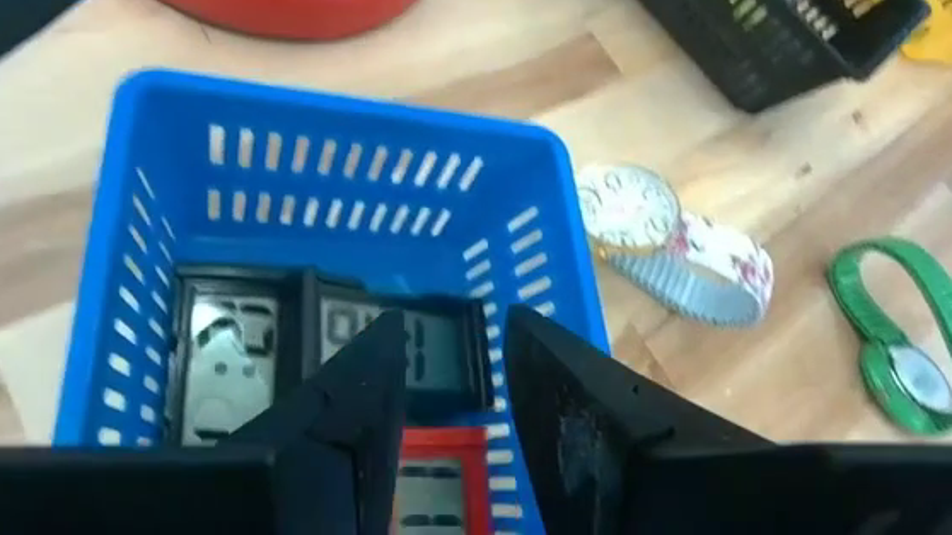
To line the gripper up with the green watch near <908, 387>, it should move 198 mm to the right and 83 mm down.
The approach depth from the fingertips to the green watch near <908, 387> is about 97 mm.
